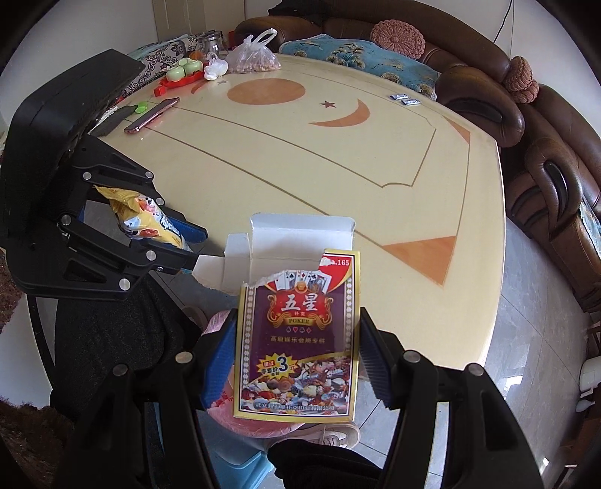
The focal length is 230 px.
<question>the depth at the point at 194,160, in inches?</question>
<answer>13.8 inches</answer>
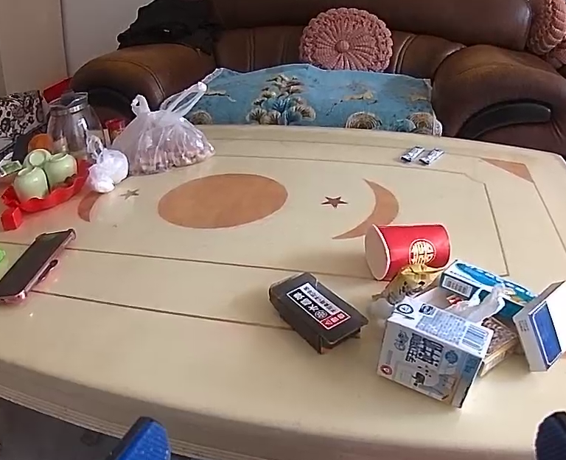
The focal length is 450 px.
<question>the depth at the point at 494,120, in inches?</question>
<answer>48.4 inches</answer>
